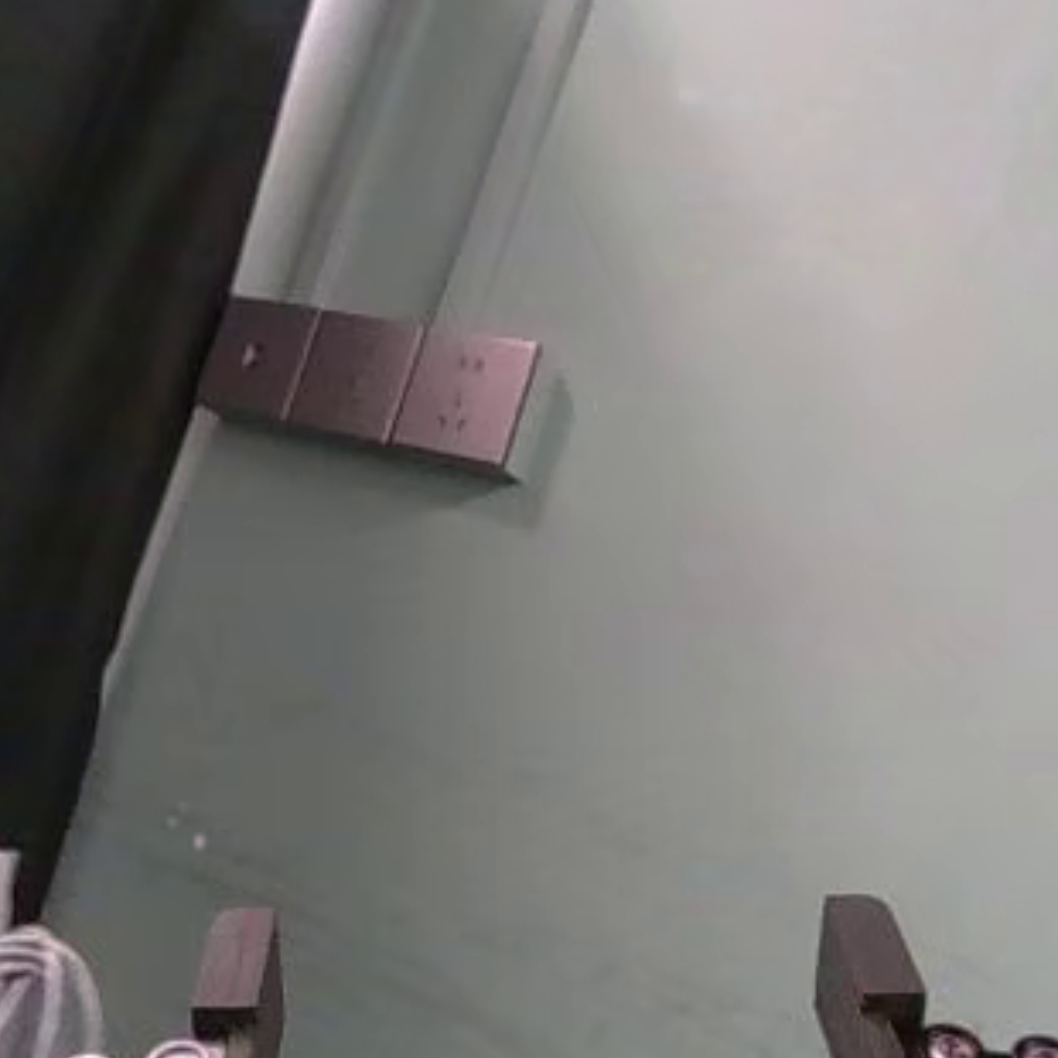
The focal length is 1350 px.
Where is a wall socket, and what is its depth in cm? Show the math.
Location: (360, 377)
Edge pixels: (360, 444), (388, 318)
Span in pixels = √((388 − 360)² + (444 − 318)²) = 129 px
Physical span ≈ 8.8 cm
Distance = focal length × physical span ÷ span in pixels = 1350 × 8.8 ÷ 129 = 92.1 cm
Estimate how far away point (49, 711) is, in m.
0.92
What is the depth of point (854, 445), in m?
0.79
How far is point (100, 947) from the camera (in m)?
0.91
